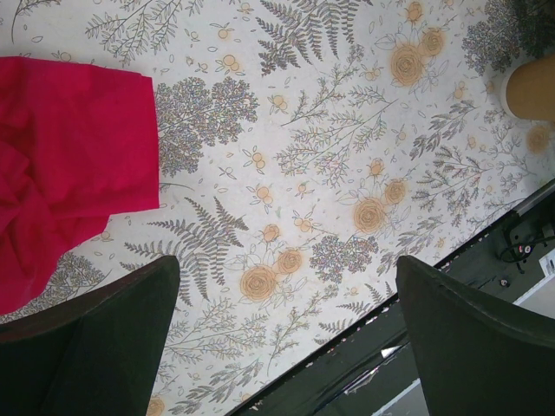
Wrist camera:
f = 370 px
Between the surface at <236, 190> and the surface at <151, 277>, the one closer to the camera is the surface at <151, 277>.
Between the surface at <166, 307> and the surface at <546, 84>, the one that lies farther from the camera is the surface at <546, 84>.
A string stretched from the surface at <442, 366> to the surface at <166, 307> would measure 0.09 m.
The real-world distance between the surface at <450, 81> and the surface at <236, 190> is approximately 0.28 m.
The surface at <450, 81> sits 0.42 m from the camera.
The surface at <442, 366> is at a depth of 0.10 m.
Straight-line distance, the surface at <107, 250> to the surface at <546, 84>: 0.48 m.
